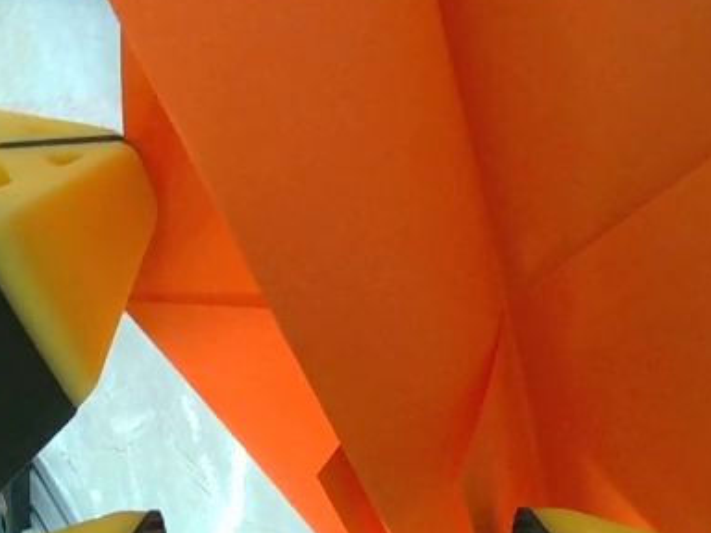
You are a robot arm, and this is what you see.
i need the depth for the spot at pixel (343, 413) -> Approximately 9.2 centimeters.
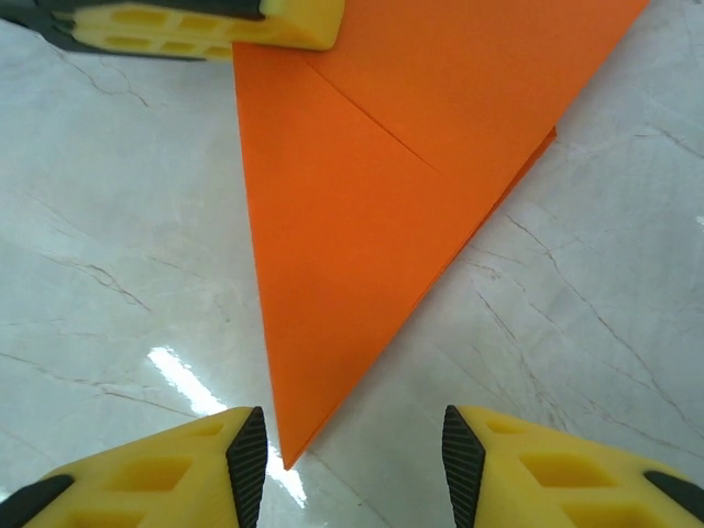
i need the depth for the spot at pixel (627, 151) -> Approximately 13.1 centimeters.
